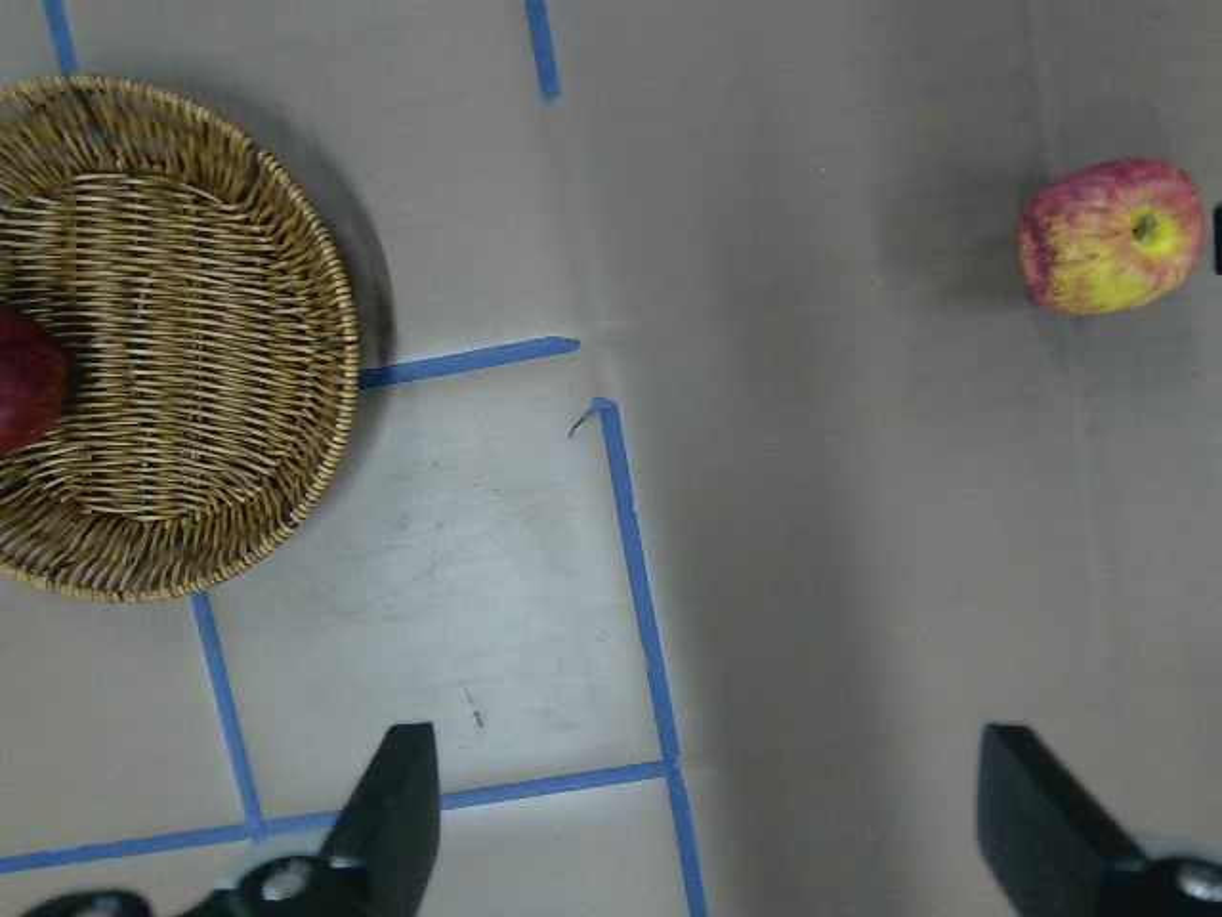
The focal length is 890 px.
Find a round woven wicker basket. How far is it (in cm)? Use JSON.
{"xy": [163, 247], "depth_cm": 44.8}
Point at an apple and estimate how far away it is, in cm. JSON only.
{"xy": [1114, 234], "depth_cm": 38.2}
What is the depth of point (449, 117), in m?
0.439
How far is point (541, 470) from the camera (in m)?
0.467
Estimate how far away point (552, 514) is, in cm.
47.1
